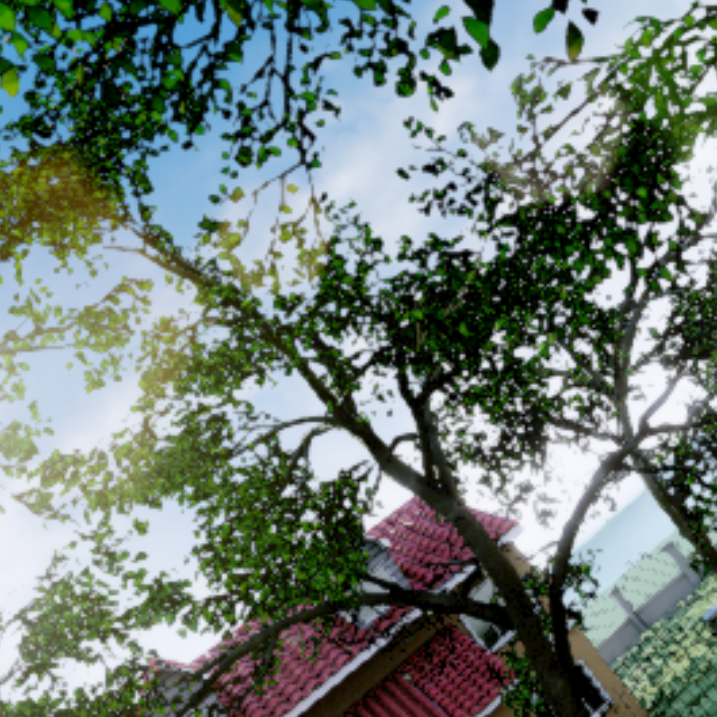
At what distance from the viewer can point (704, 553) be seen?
1587 inches

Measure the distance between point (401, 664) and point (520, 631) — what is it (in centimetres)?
1289

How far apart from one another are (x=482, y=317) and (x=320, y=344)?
4.20 meters

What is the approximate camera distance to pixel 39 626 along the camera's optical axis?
16.3 metres

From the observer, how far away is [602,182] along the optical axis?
765 centimetres

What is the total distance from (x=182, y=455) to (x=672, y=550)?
3237 centimetres

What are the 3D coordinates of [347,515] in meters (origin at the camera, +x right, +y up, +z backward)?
(-0.18, -3.11, -19.41)

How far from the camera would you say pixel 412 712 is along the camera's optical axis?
975 inches

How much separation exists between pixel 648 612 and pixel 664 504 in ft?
20.6

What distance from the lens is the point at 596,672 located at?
26957 mm

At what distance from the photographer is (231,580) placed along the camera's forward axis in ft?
45.2

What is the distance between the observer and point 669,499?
3927 cm

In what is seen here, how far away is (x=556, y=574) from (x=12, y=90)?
42.7ft

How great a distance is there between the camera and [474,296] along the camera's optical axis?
45.6 feet

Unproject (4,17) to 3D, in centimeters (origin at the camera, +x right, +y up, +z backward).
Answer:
(-136, 132, -319)

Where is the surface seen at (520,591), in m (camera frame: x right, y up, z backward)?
(2.59, -3.47, -14.48)

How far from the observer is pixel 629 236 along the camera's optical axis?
7136 millimetres
